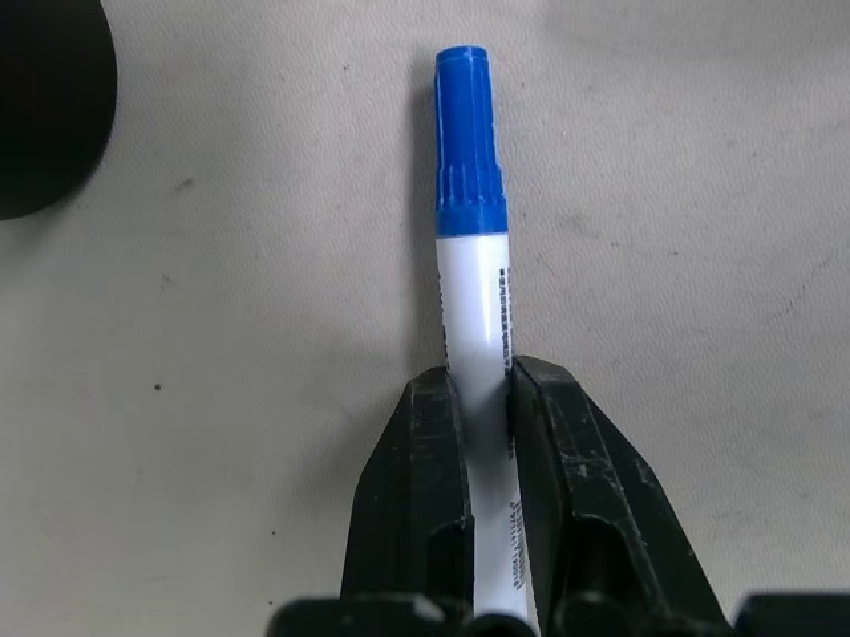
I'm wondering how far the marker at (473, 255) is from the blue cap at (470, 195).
0.010 m
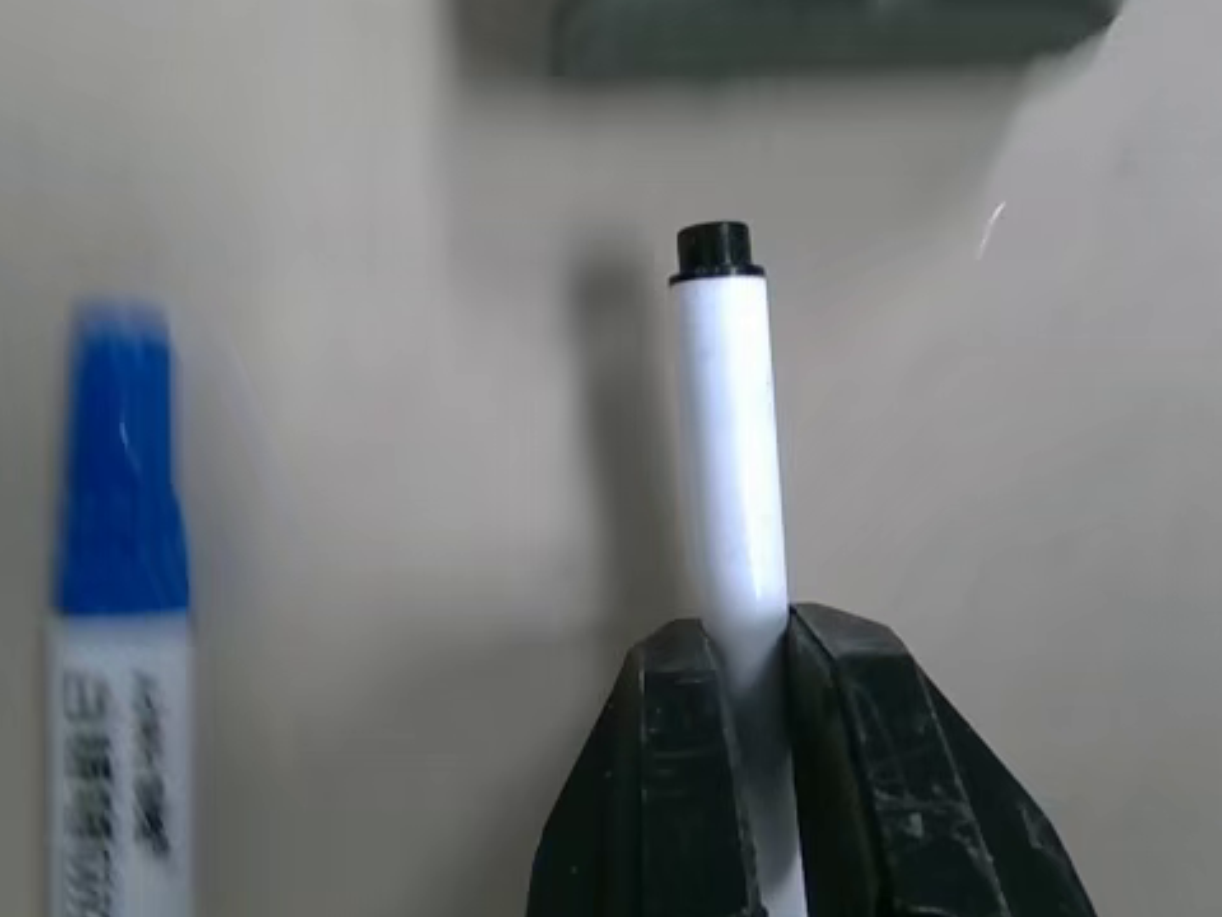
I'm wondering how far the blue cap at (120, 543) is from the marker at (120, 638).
0.010 m
